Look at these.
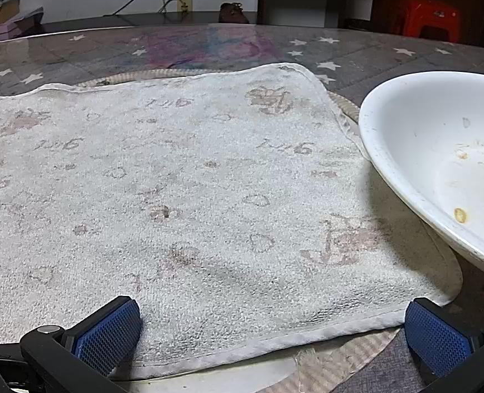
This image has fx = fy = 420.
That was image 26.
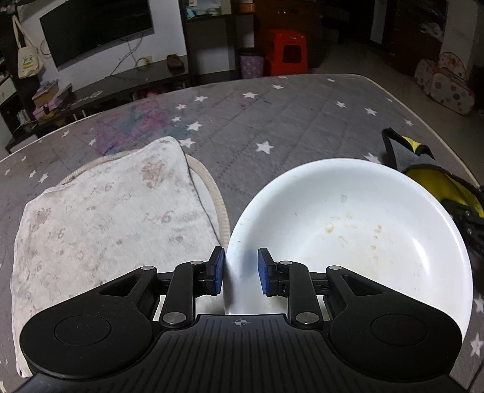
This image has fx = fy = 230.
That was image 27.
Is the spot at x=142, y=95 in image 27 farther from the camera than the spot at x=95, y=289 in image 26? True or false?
True
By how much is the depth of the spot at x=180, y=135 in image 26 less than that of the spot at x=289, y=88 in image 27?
5.0 inches
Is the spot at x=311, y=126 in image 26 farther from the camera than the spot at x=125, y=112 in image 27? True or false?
False
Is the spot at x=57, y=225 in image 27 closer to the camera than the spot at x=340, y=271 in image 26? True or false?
False
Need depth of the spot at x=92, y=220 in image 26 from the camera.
7.9 inches
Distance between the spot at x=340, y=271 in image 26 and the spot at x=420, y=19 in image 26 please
79.7 inches
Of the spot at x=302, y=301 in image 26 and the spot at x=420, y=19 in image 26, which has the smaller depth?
The spot at x=302, y=301 in image 26
